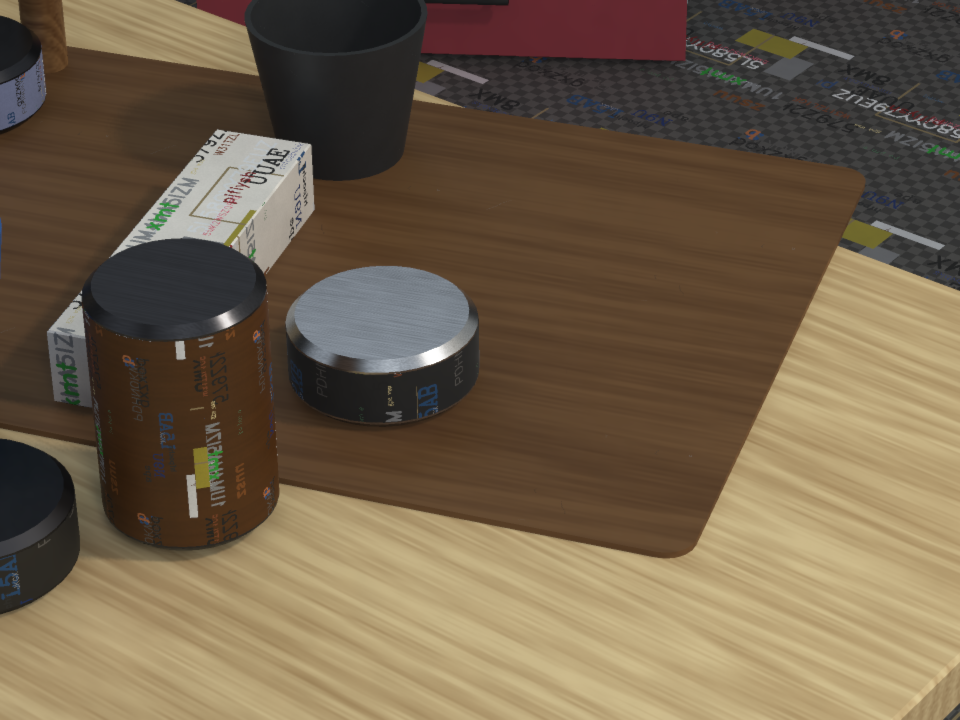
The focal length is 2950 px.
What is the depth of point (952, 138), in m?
2.949
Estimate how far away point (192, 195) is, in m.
1.379
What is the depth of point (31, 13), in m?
1.544
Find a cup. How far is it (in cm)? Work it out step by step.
Position in the image: (339, 88)
Opposite edges: (263, 90), (413, 90)
Span in the image = 413 − 263 = 150 px
Actual span ≈ 7.4 cm
Distance from the camera = focal length × actual span / span in the image = 2950 × 7.4 / 150 = 145.5 cm
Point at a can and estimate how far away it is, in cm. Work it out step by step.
Position in the image: (382, 346)
Opposite edges: (287, 346), (478, 346)
Span in the image = 478 − 287 = 191 px
Actual span ≈ 8.3 cm
Distance from the camera = focal length × actual span / span in the image = 2950 × 8.3 / 191 = 128.2 cm
